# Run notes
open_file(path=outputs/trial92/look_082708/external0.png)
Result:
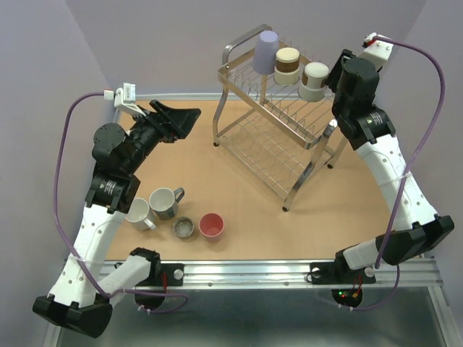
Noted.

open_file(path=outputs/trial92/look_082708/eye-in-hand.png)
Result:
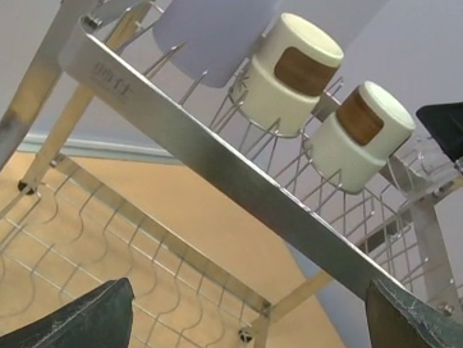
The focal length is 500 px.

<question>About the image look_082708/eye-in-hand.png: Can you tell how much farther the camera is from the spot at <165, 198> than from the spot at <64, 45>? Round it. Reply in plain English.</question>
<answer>About 0.55 meters.</answer>
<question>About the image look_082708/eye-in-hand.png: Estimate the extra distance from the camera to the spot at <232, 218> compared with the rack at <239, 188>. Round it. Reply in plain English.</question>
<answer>The gap is 0.61 meters.</answer>
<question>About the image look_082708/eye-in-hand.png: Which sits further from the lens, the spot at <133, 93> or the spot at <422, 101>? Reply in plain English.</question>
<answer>The spot at <422, 101> is the more distant one.</answer>
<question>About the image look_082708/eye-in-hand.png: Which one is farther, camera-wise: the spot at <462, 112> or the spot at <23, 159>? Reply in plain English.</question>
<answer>Looks like the spot at <23, 159>.</answer>
